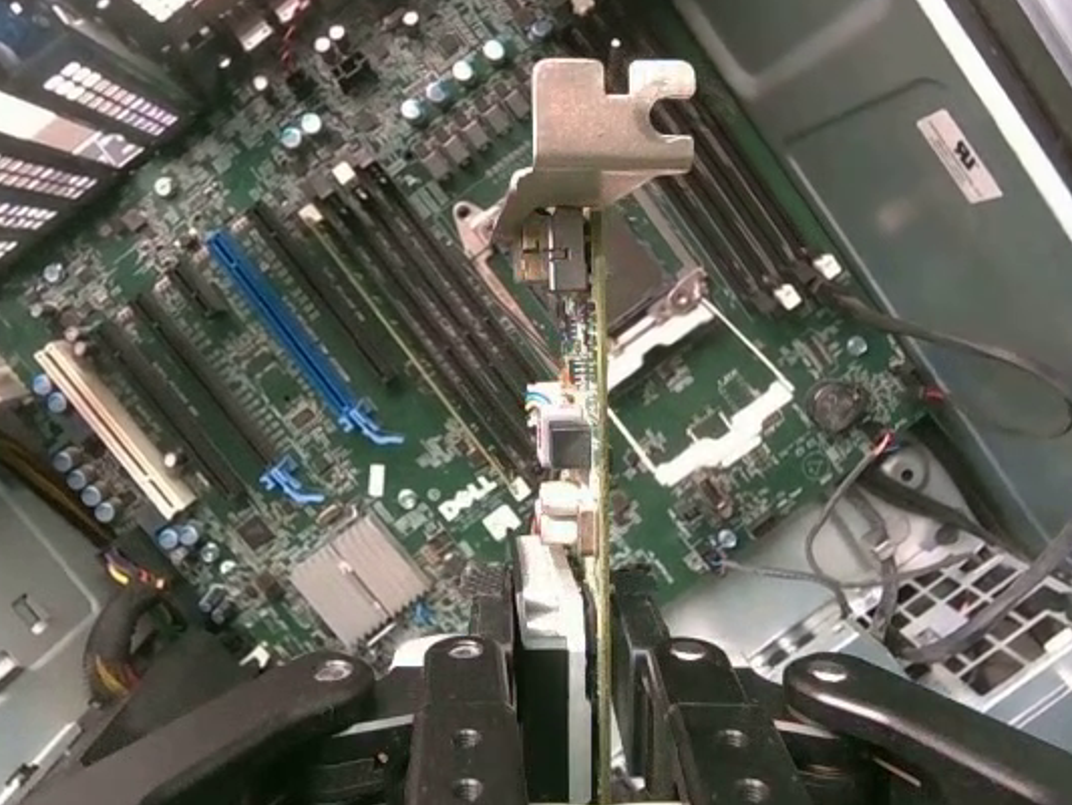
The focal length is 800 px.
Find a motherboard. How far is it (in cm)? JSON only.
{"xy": [286, 363], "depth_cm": 33.4}
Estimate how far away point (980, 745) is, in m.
0.085
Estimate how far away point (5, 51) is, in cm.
21.4
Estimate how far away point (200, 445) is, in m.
0.330
